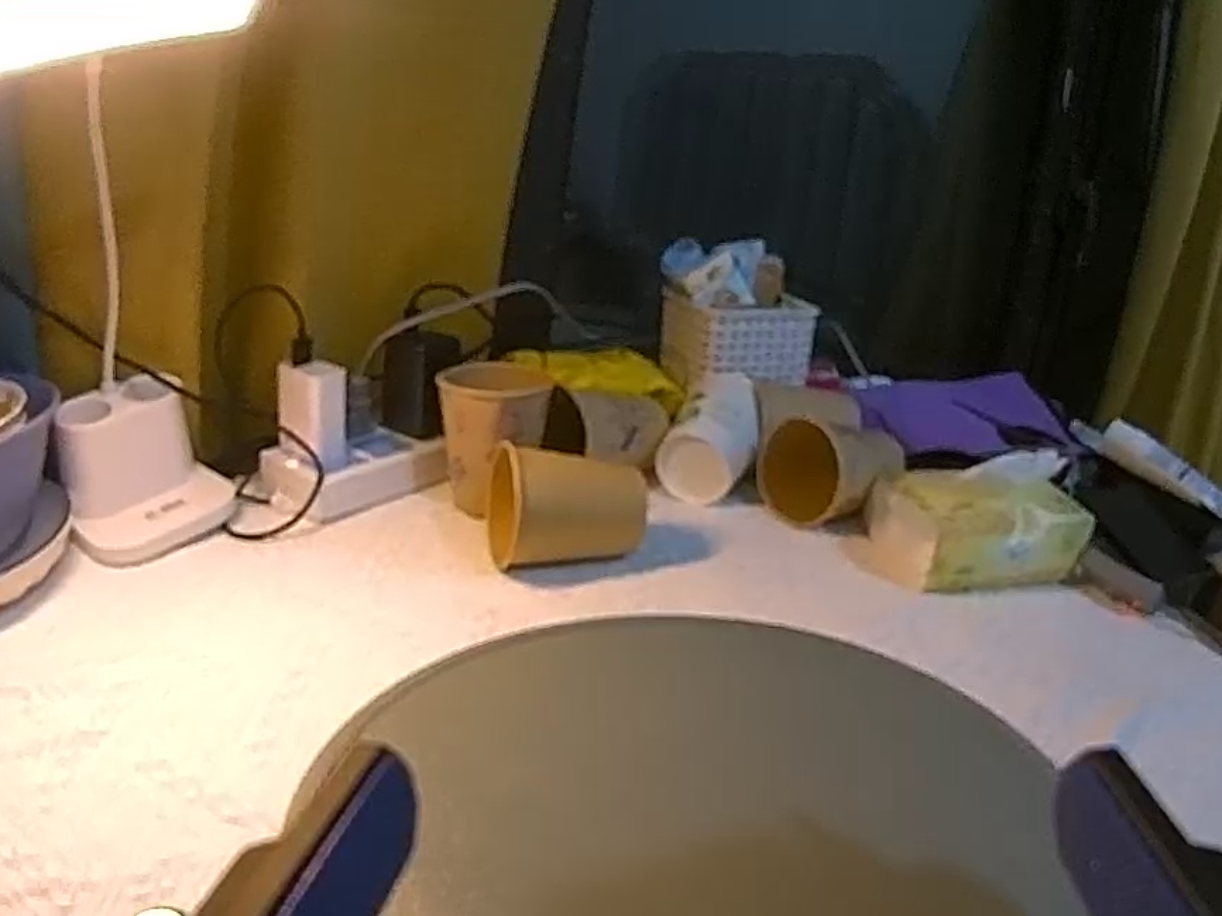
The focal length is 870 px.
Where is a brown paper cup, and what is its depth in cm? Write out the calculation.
Position in the image: (558, 508)
Endpoints: (488, 506), (645, 506)
Apparent span = 645 - 488 = 157 px
Actual span ~ 9.0 cm
Depth = focal length * actual span / apparent span = 870 * 9.0 / 157 = 49.9 cm
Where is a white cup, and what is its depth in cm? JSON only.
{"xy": [706, 450], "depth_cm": 57.1}
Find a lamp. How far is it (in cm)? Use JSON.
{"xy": [141, 496], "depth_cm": 43.3}
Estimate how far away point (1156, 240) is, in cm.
106.4
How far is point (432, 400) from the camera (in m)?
0.55
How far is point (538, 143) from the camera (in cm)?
62.4
